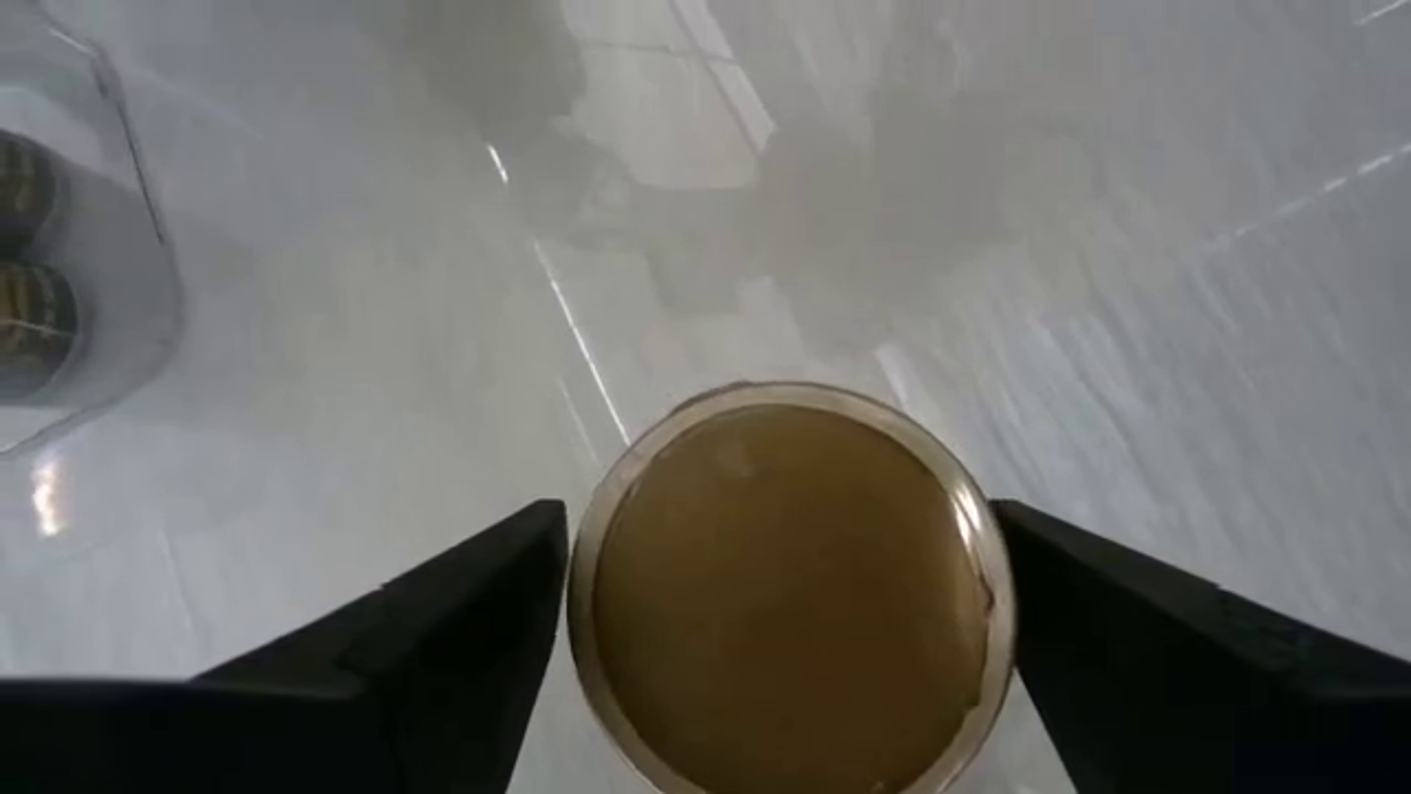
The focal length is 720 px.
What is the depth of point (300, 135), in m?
0.24
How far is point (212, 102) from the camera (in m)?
0.25
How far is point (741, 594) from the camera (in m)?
0.09
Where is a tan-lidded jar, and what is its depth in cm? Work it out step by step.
Location: (790, 587)
Edge pixels: (569, 588), (1010, 588)
Span in pixels = 1010 - 569 = 441 px
True span: about 5.5 cm
Depth = focal length * true span / span in pixels = 720 * 5.5 / 441 = 9.0 cm
